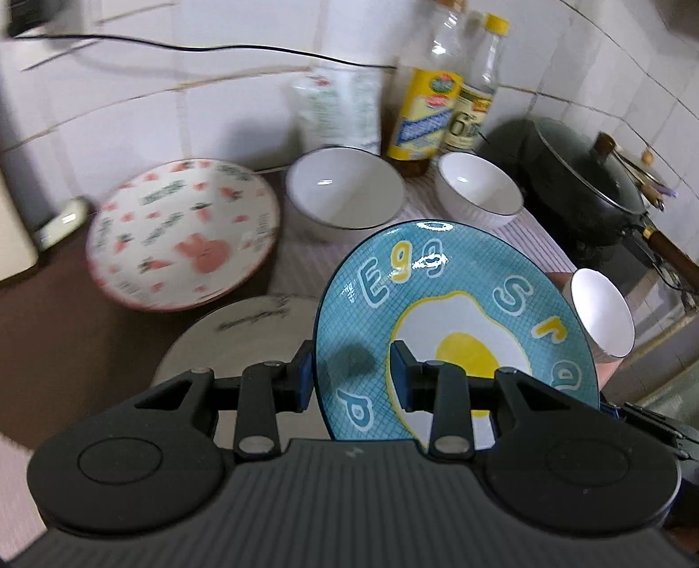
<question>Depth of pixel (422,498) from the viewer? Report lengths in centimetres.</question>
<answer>Approximately 4.7 centimetres.</answer>
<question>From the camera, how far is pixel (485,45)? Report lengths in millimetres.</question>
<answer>Approximately 324 millimetres.</answer>
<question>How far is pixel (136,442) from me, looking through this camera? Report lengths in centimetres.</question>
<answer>Approximately 5.4 centimetres.</answer>
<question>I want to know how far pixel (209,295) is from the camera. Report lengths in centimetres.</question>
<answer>Approximately 26.7 centimetres.</answer>
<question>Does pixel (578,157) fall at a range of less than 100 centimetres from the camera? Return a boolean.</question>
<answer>True</answer>
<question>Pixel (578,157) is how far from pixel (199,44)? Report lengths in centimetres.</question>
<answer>Approximately 53.7 centimetres.</answer>
